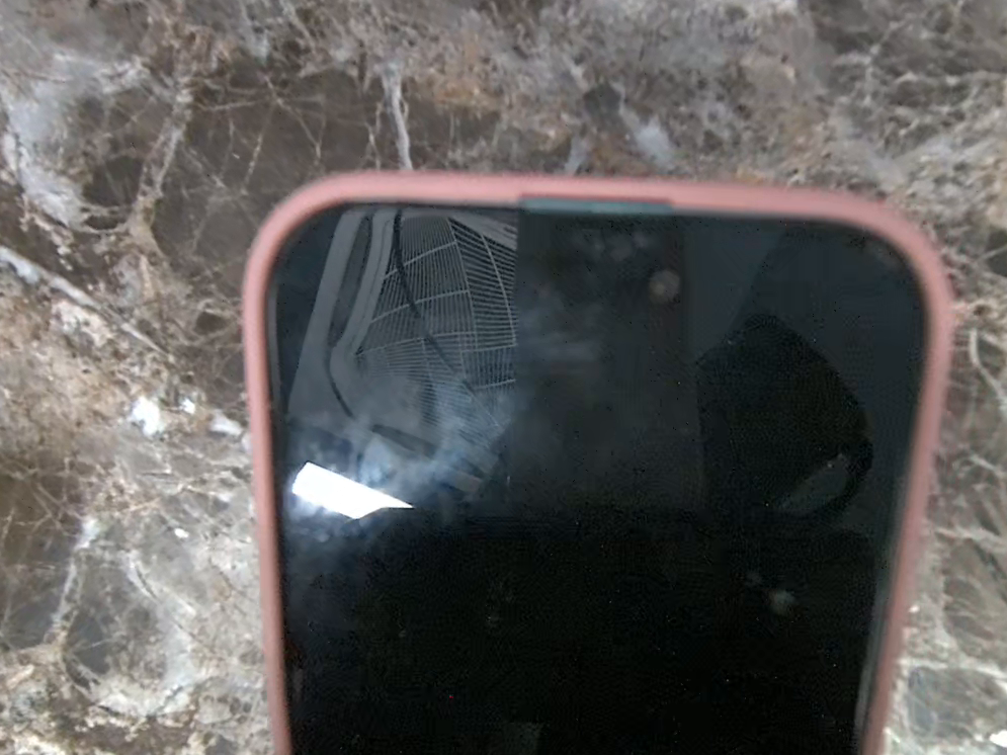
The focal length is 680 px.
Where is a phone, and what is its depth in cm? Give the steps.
Position in the image: (647, 524)
Edge pixels: (266, 623), (904, 623)
Apparent span = 904 − 266 = 638 px
Physical span ≈ 8.1 cm
Distance = focal length × physical span ÷ apparent span = 680 × 8.1 ÷ 638 = 8.6 cm
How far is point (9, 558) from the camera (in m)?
0.171
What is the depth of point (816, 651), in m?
0.085
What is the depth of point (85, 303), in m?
0.163
